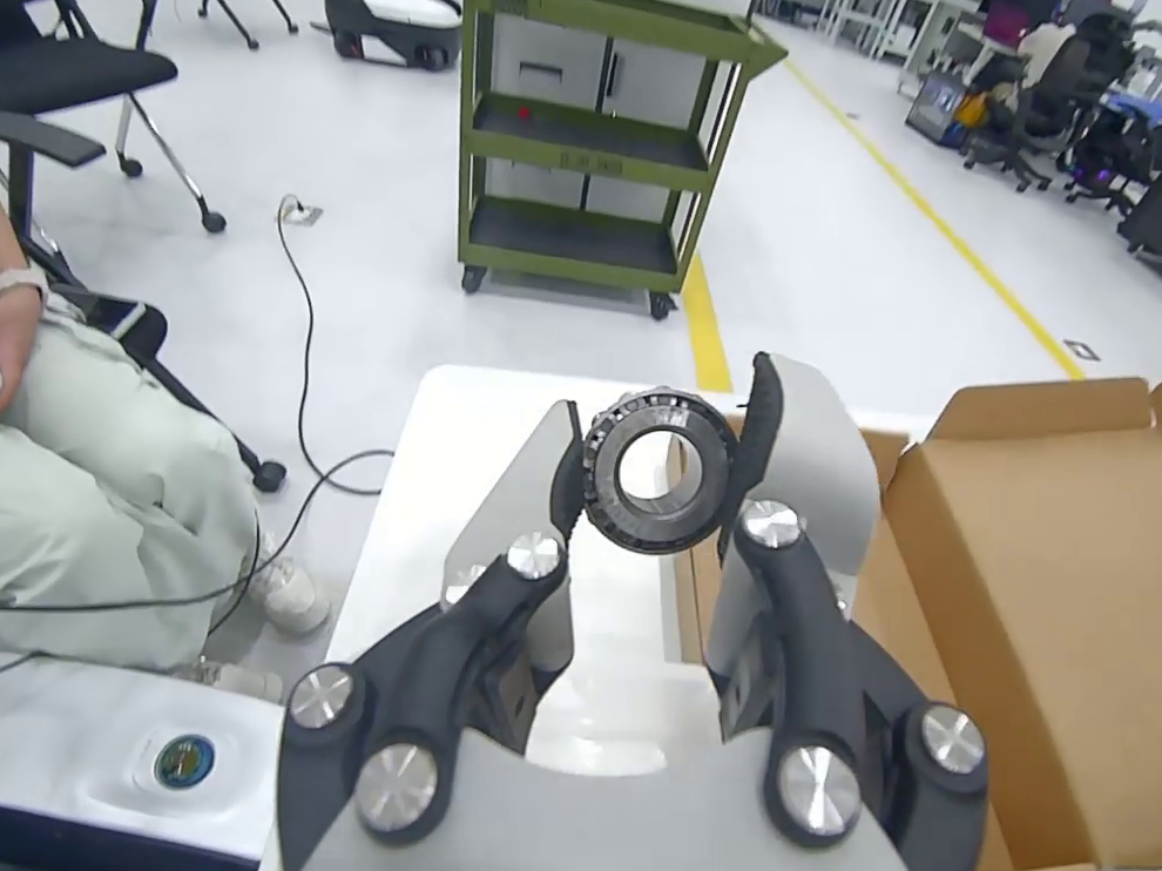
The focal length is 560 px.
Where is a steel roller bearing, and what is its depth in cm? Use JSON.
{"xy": [680, 518], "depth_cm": 12.3}
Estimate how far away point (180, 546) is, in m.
0.638
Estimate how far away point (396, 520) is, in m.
0.430
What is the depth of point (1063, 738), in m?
0.309
